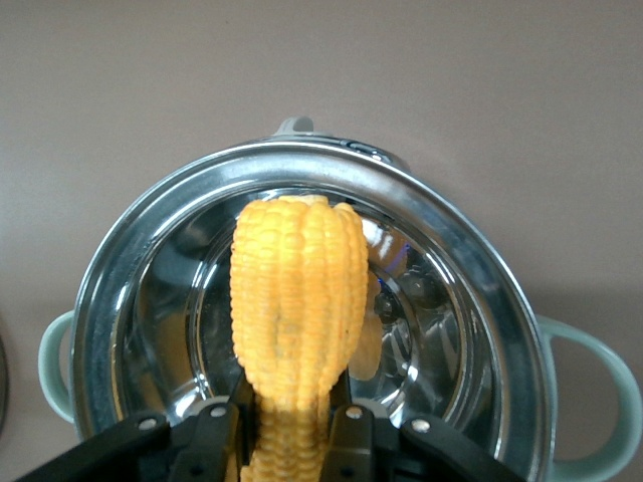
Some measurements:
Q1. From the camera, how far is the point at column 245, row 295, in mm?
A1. Approximately 124 mm.

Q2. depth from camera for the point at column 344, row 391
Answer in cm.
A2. Depth: 13 cm.

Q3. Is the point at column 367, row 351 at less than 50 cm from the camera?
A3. yep

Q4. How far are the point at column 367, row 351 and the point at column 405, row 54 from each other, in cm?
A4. Best guess: 22 cm.

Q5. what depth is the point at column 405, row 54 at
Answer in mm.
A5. Roughly 296 mm from the viewpoint.

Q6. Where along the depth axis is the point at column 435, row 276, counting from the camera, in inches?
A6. About 8 in.

